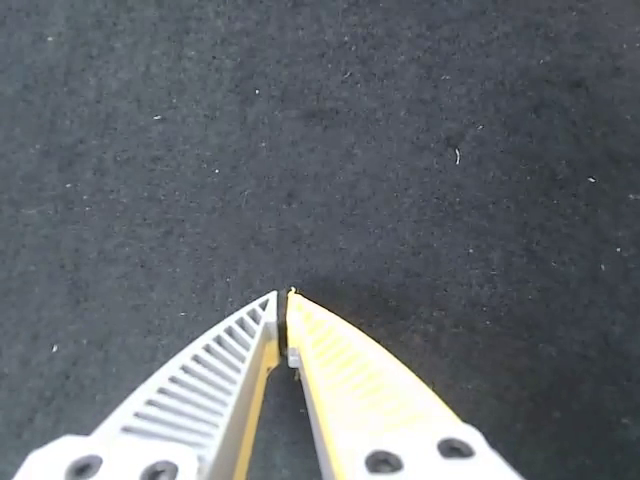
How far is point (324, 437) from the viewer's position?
8.2 cm

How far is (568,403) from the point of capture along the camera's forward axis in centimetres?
13.4

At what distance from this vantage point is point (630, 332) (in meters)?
0.136

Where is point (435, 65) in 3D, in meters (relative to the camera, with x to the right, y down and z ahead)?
(0.039, -0.053, 0.143)

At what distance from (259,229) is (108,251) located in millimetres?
45

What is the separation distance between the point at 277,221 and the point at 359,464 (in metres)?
0.079

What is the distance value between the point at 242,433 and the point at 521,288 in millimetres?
93

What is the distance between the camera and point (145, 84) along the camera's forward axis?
141 millimetres

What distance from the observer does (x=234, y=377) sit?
93 mm

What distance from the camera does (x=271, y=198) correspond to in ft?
0.453

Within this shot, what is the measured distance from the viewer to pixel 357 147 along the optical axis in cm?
14.0

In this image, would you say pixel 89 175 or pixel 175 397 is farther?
pixel 89 175

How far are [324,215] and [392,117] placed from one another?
0.037 meters

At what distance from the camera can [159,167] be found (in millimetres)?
138

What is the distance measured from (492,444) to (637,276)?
67mm

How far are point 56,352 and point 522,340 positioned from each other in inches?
5.38

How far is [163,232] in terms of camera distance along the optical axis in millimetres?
137

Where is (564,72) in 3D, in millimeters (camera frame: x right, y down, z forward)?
(80, -51, 143)

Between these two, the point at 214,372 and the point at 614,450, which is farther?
the point at 614,450

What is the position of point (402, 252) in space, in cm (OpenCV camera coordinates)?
(2.8, 0.6, 13.7)
